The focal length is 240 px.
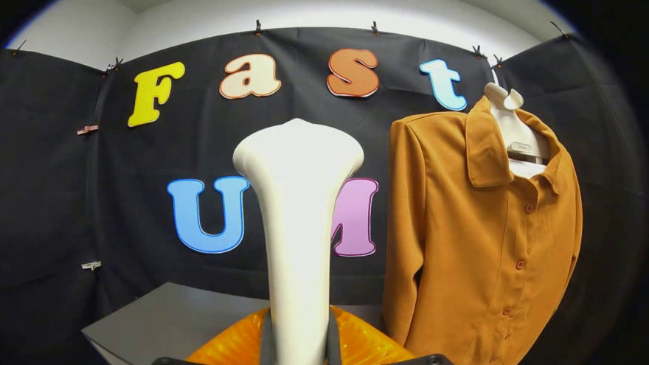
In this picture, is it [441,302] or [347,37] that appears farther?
[347,37]

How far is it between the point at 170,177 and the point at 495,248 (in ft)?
3.155

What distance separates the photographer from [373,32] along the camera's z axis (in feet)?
2.877

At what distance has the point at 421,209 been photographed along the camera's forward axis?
0.295 meters

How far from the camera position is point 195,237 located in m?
0.765

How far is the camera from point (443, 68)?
2.926 ft

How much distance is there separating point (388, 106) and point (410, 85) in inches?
6.49

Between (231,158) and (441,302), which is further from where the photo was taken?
(231,158)

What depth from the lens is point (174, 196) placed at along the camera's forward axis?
76.3 centimetres

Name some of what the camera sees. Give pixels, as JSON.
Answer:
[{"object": "white hanger", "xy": [507, 103]}]

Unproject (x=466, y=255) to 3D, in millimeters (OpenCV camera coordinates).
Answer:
(198, 107, 276)

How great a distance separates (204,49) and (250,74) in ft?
0.951

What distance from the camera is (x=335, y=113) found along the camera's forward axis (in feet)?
2.765

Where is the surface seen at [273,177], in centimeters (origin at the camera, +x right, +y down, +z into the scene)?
(-2.7, -0.3, 12.8)

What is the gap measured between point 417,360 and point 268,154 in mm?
135

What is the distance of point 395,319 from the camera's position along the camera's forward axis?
27.7 centimetres

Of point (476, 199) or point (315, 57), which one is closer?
point (476, 199)

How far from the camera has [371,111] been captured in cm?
85.4
